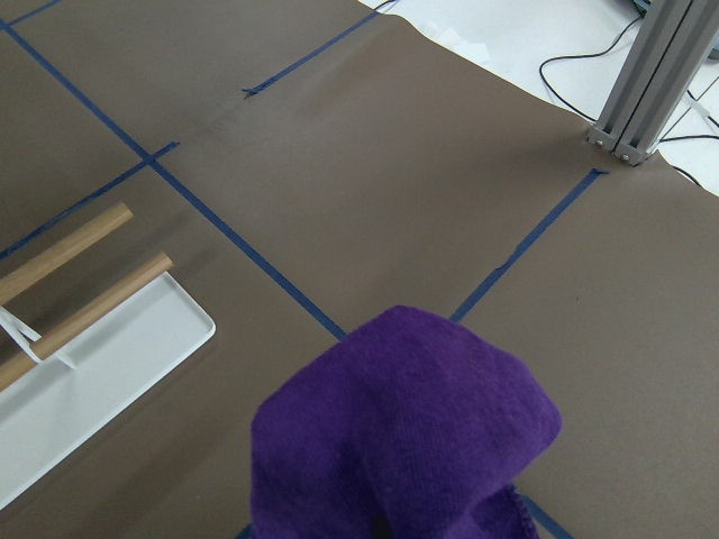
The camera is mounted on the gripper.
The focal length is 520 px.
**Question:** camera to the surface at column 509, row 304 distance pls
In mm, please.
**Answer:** Approx. 507 mm.

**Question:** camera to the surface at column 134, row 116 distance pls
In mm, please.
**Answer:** Approx. 669 mm.

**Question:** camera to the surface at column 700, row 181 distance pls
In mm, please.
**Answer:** Approx. 709 mm.

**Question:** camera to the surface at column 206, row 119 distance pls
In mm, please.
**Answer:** Approx. 660 mm.

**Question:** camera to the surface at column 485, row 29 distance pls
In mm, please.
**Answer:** Approx. 902 mm.

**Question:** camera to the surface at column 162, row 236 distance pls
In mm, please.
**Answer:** Approx. 567 mm.

